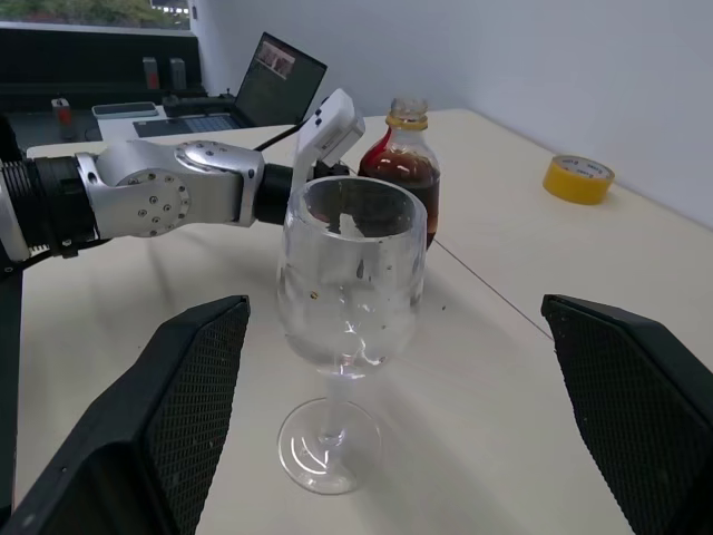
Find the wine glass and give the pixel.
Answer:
(350, 269)

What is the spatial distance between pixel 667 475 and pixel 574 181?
2.030 feet

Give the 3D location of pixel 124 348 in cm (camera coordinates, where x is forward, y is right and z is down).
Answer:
(31.9, -16.7, 6.0)

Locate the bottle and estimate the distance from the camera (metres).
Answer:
[403,167], 0.324 metres

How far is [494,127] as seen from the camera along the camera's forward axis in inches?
32.77

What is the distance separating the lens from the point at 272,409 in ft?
0.967

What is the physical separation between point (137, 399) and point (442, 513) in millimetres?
243

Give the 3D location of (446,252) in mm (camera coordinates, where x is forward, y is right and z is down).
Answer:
(474, 104, -16)

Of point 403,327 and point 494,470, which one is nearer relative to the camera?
point 403,327

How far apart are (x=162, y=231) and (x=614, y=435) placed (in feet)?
1.018

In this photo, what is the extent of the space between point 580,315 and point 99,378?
12.31 inches

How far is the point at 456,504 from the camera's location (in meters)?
0.257

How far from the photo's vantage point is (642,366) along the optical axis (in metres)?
0.069

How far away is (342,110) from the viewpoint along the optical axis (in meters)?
0.304

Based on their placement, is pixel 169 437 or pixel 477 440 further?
pixel 477 440

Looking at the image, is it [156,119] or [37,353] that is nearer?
[37,353]

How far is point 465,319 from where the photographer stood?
39.0cm

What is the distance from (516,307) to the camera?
41.0cm

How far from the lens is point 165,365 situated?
0.067 meters
